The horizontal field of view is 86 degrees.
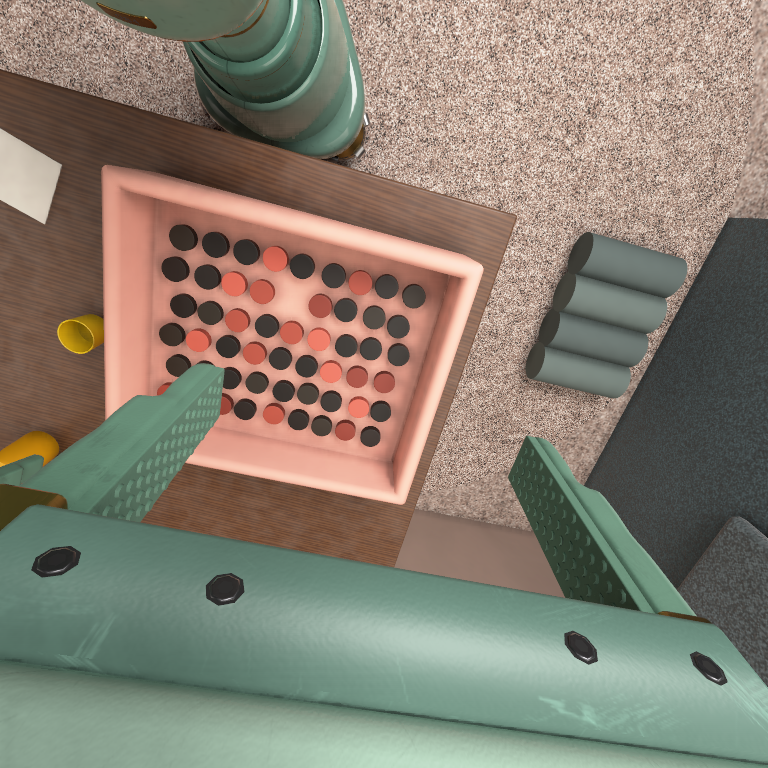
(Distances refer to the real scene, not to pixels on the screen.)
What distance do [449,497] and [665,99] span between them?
1.726 m

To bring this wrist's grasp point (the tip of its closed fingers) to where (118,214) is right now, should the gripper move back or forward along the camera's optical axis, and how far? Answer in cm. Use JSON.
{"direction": "forward", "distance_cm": 50.0}

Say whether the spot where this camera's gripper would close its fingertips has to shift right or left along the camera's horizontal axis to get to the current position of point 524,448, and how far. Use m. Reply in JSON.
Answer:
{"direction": "right", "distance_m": 0.055}

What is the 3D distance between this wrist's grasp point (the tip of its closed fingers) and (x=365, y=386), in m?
0.749

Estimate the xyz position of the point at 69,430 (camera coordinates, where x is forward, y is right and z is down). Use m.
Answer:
(0.968, -0.739, 0.109)

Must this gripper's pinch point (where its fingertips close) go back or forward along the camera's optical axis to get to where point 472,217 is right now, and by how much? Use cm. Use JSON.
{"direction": "forward", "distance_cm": 64.2}

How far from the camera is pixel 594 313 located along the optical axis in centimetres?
149.8

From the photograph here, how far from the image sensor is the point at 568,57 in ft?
4.291

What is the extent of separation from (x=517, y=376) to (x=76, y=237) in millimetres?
1517

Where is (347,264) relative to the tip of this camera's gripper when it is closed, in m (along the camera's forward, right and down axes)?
(0.645, -0.067, -0.247)

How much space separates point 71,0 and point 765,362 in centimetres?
236.5

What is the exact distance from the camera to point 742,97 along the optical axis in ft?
4.450

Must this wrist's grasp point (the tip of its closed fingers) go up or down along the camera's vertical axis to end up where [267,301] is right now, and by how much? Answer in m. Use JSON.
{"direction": "up", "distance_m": 0.177}

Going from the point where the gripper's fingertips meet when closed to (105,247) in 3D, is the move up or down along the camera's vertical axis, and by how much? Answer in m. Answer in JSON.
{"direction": "up", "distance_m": 0.236}

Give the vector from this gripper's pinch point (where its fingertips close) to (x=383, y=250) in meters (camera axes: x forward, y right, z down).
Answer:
(0.521, 0.002, -0.234)

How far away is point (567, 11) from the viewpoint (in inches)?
49.70

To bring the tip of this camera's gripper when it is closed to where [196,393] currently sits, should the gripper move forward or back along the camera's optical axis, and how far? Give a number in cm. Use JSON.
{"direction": "back", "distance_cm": 3.0}

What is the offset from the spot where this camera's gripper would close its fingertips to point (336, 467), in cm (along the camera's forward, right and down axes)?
(75.3, -10.1, 16.8)

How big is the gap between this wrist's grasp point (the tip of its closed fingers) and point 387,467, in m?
0.821

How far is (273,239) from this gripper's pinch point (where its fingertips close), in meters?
0.719
